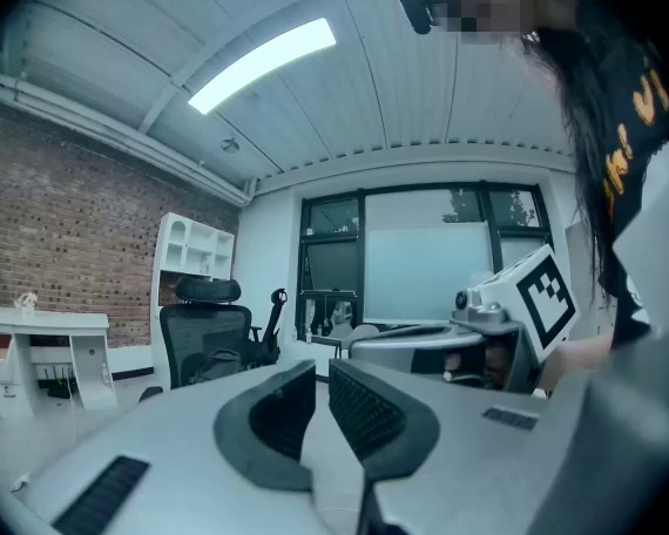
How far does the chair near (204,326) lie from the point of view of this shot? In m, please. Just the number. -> 0.81
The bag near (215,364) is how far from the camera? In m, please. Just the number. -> 0.70
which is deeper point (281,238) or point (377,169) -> point (281,238)
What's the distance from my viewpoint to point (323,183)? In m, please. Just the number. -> 2.26
